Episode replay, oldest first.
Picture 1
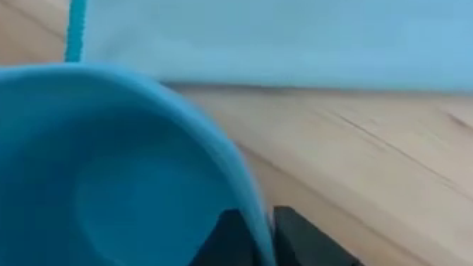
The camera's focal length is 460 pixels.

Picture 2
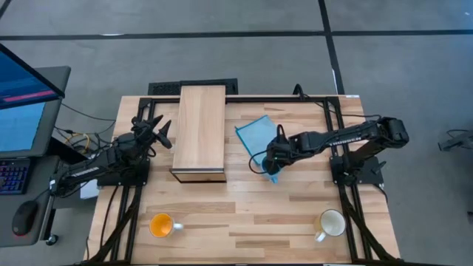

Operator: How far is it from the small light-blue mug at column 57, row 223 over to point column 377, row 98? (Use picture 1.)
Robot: 0.124 m
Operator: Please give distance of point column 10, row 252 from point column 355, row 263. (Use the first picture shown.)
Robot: 0.098 m
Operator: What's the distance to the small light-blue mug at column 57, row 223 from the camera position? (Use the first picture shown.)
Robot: 0.141 m
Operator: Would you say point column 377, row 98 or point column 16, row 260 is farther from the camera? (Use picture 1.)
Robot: point column 377, row 98
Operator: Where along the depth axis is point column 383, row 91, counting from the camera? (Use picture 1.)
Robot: 0.179 m
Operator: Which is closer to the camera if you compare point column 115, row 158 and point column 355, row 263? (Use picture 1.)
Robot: point column 355, row 263
